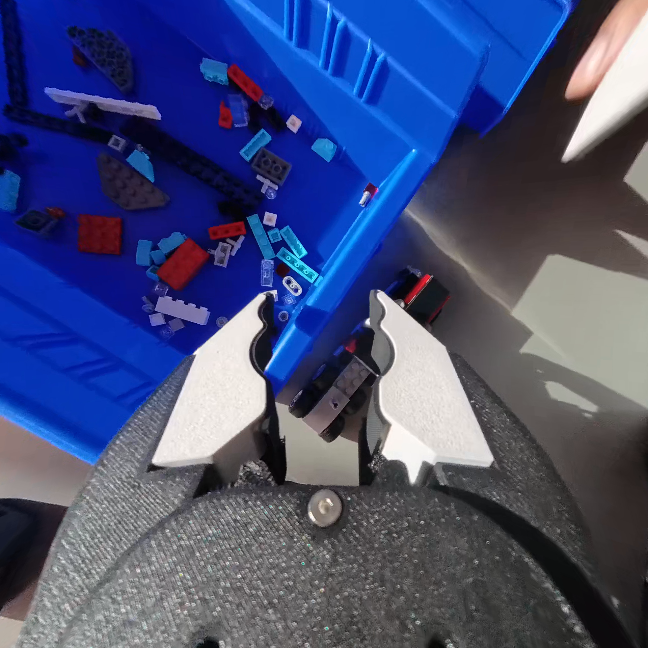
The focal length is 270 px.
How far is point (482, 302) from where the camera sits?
0.223 m

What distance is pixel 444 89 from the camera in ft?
0.422

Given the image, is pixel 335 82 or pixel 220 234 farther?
pixel 220 234

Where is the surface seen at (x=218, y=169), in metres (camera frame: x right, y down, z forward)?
(-0.072, -0.105, 0.186)

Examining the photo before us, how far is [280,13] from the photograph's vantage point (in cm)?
14.1

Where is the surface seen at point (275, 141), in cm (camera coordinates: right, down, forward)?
(-3.5, -13.1, 19.6)

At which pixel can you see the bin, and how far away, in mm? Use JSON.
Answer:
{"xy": [385, 87], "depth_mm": 142}

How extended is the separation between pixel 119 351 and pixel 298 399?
0.109 metres

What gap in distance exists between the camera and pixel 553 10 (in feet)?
0.379

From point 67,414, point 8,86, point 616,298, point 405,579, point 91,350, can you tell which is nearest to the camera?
point 405,579

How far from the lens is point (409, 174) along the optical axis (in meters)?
0.160

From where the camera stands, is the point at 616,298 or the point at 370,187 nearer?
the point at 370,187

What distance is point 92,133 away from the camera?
17.7cm

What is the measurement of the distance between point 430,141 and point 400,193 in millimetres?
30

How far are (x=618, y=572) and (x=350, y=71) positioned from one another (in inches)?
17.59

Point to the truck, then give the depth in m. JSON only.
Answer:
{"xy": [350, 382], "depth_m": 0.190}

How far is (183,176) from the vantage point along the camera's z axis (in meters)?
0.189

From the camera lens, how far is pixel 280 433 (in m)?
0.204
